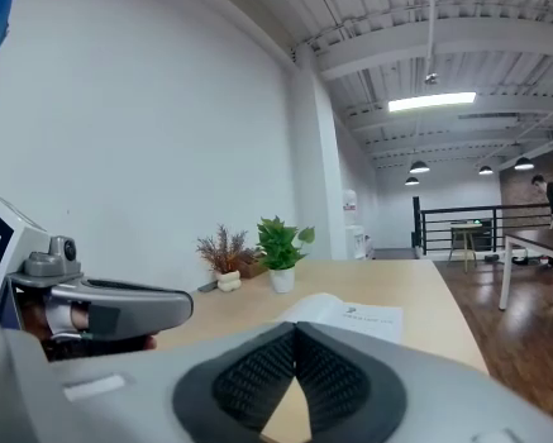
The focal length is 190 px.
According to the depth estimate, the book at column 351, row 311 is 0.46 m from the camera.
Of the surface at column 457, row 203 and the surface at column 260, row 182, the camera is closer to the surface at column 260, row 182.
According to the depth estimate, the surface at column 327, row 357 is 0.07 m from the camera.
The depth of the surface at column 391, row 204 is 4.96 m.
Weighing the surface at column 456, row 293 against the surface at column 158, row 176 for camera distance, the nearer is the surface at column 158, row 176.
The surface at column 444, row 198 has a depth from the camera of 4.04 m.
